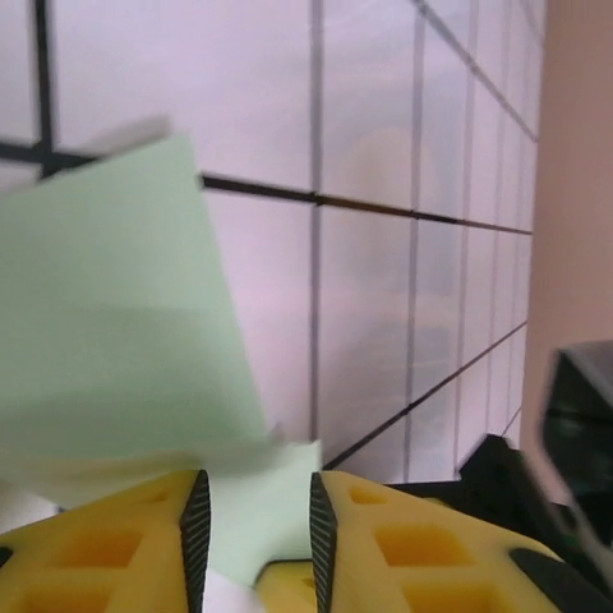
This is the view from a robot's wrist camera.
[request] what in-plane offset gets the end effector aligned with the paper at pixel (x=51, y=344) in the wrist cam view
Tell me briefly.
[reply] Shift it 4.0 centimeters left and 2.4 centimeters up.
[request] Approach-axis distance from fingertips to the paper at pixel (x=51, y=344), please. Tell me briefly.
[reply] The paper at pixel (x=51, y=344) is 1.4 centimeters ahead.
